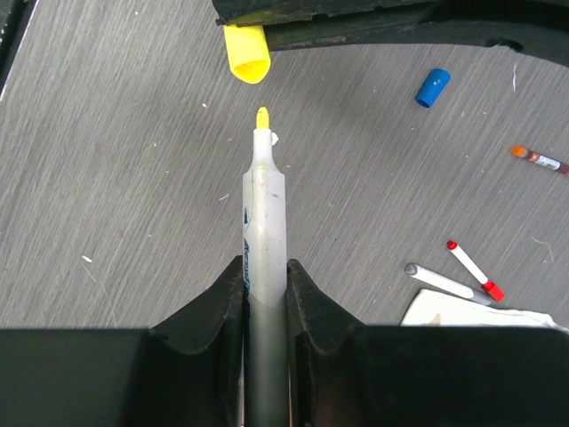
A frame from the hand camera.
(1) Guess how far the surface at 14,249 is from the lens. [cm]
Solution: Estimated at 29.4 centimeters.
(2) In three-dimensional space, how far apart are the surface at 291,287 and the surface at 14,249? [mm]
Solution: I'd say 283 millimeters.
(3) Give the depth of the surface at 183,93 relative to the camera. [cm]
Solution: Roughly 29.4 centimeters from the viewpoint.
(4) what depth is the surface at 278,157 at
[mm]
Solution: Somewhere near 331 millimeters.
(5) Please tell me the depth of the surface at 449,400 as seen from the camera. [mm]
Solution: 30 millimeters from the camera.
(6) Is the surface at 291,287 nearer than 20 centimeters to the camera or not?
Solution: Yep.
